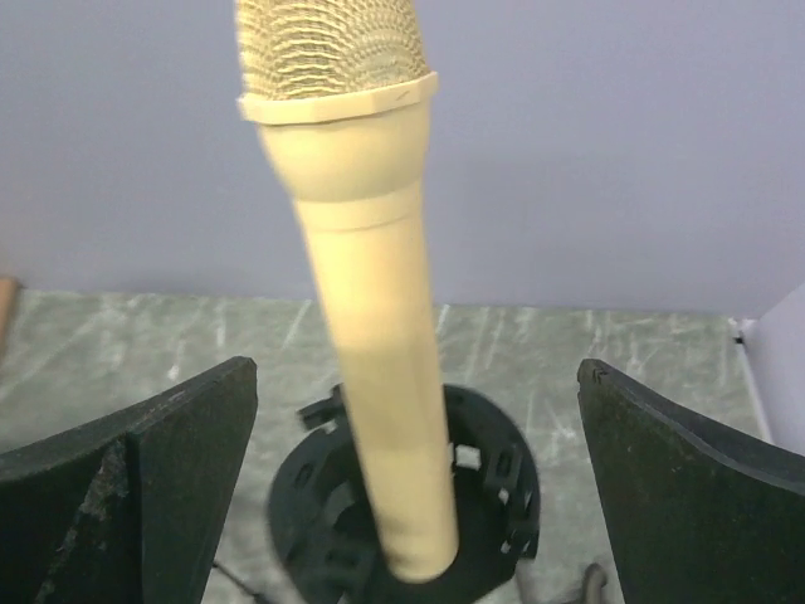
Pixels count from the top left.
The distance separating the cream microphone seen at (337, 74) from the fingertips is 7.6 cm.
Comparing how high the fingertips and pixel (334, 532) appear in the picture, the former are higher.
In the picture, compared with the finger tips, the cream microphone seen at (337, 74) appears higher.
